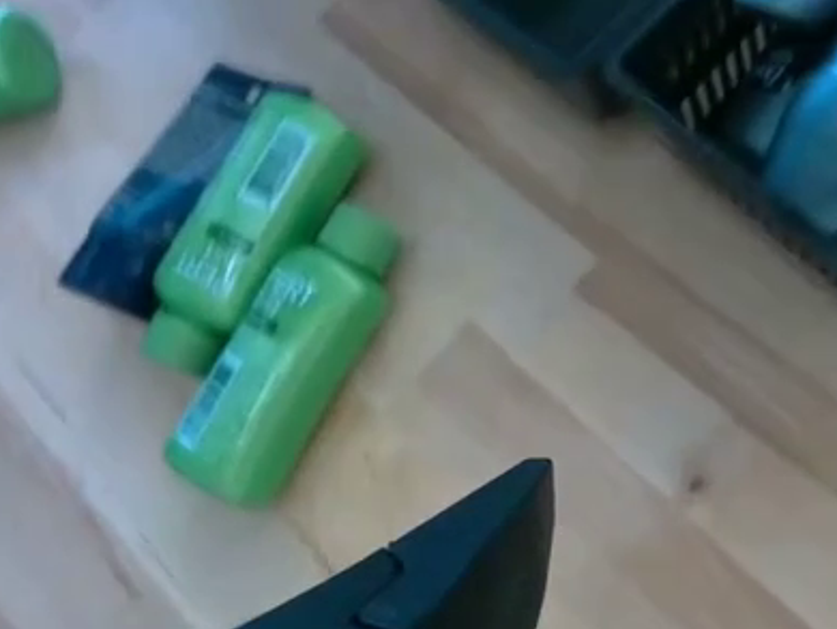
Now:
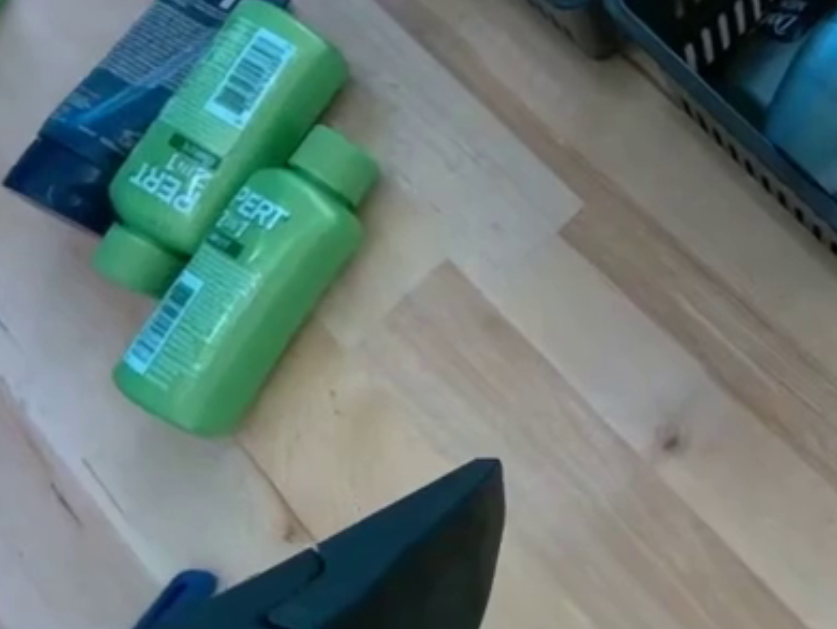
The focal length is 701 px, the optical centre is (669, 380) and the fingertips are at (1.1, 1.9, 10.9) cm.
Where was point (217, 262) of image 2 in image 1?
[255, 340]
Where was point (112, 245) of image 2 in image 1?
[159, 330]
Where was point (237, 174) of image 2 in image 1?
[268, 256]
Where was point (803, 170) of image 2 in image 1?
[801, 214]
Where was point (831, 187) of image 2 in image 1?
[830, 228]
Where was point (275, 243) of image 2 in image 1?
[308, 319]
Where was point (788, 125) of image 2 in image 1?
[785, 172]
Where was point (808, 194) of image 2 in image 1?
[808, 235]
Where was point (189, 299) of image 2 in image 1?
[231, 377]
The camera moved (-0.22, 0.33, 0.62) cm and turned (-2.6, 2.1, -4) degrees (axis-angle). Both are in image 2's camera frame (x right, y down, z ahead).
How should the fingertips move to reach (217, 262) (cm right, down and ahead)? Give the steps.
Match in image 1: (255, 340)
Lens distortion: small
Without the rotation = (255, 340) rotated by (2.6, -2.1, 4) degrees = (223, 276)
Shift in y = 276 - 262 = 14 px
Pixels from centre = 276 - 380 = -104 px
Depth = (focal length * move down - pixels from centre * move ahead) / shift = (701 * 0.33 - (-104) * 0.62) / 14 = (231.33 - (-64.48)) / 14 = 295.81 / 14 = 21.1 cm
Right of the camera ~ -13.8 cm
Down from the camera ~ -3.6 cm
Offset = (right, down, depth) - fingertips = (-13.8, -3.6, 21.1) - (1.1, 1.9, 10.9) = (-14.9, -5.5, 10.2) cm
Would the fingertips close on that exact spot? no
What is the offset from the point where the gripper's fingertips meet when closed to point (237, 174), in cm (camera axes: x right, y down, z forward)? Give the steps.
Match in image 1: (268, 256)
Lens distortion: small
Without the rotation = (268, 256) rotated by (2.6, -2.1, 4) degrees = (240, 190)
Shift in y = 190 - 174 = 16 px
Pixels from centre = 190 - 380 = -190 px
Depth = (focal length * move down - pixels from centre * move ahead) / shift = (701 * 0.33 - (-190) * 0.62) / 16 = (231.33 - (-117.8)) / 16 = 349.13 / 16 = 21.8 cm
Right of the camera ~ -13.6 cm
Down from the camera ~ -6.5 cm
Offset = (right, down, depth) - fingertips = (-13.6, -6.5, 21.8) - (1.1, 1.9, 10.9) = (-14.7, -8.4, 10.9) cm
Would the fingertips close on that exact spot? no
